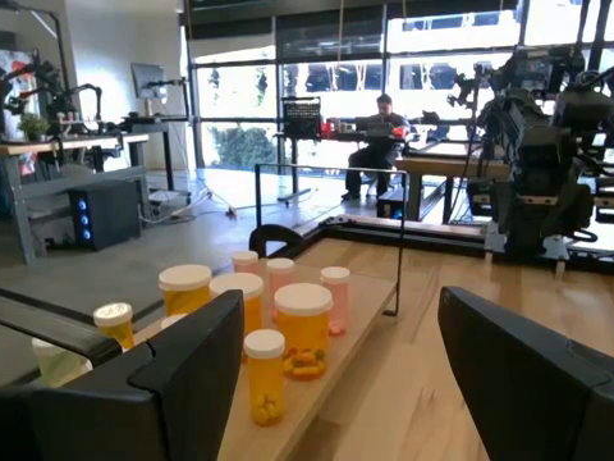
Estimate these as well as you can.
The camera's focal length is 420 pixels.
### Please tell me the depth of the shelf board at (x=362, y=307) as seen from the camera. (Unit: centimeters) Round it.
45 cm

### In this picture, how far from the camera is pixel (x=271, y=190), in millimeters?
4372 mm

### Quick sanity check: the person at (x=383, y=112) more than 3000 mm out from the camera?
Yes

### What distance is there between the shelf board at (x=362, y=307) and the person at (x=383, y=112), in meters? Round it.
3.44 m

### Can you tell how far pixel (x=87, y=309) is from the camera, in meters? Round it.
2.27 m

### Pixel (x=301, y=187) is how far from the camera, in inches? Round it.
172 in

